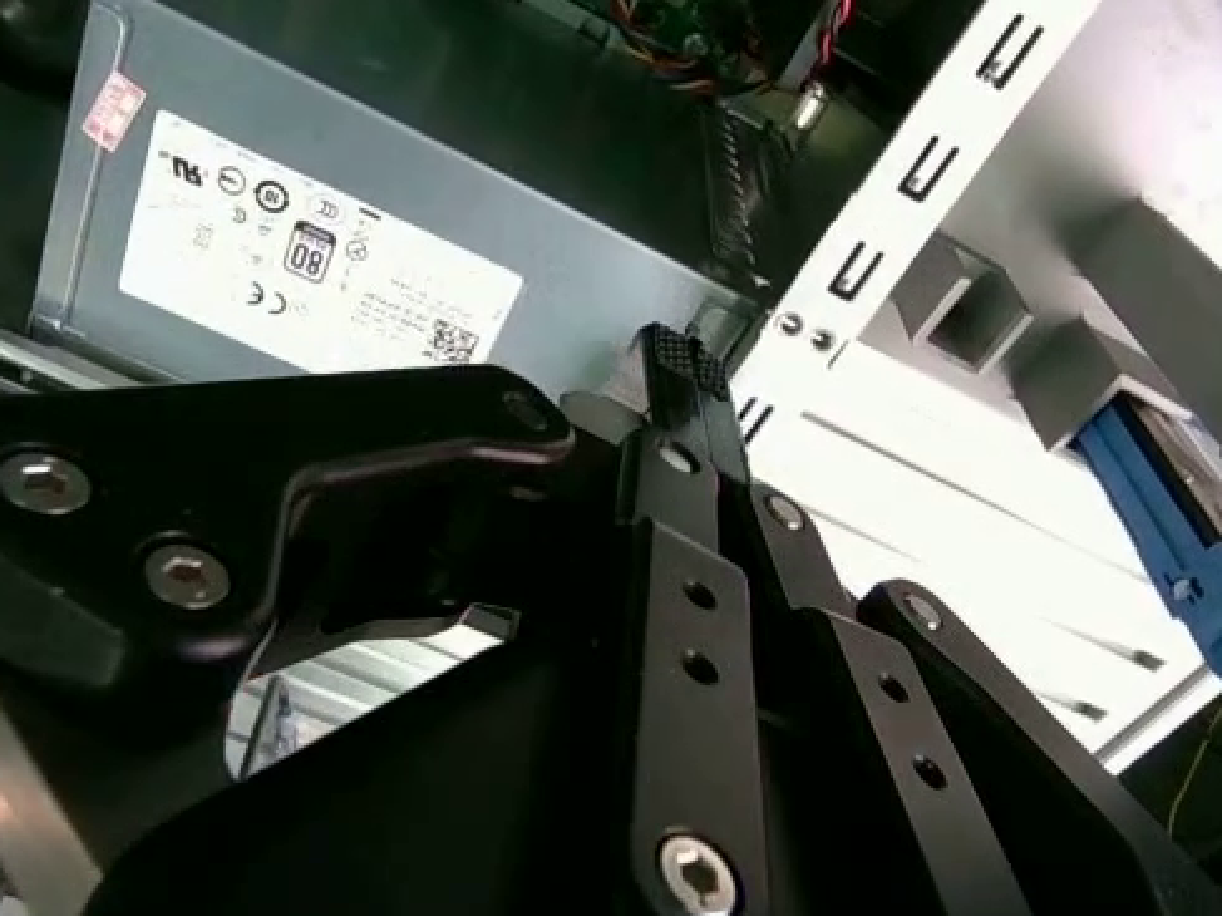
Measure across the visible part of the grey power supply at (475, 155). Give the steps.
Actual size ≈ 14.8 cm
Edges: (65, 139), (704, 164)
Size in pixels = √((704 - 65)² + (164 - 139)²) = 639 px
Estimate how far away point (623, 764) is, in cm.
7.0
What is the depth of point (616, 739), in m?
0.073
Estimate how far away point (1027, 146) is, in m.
0.333
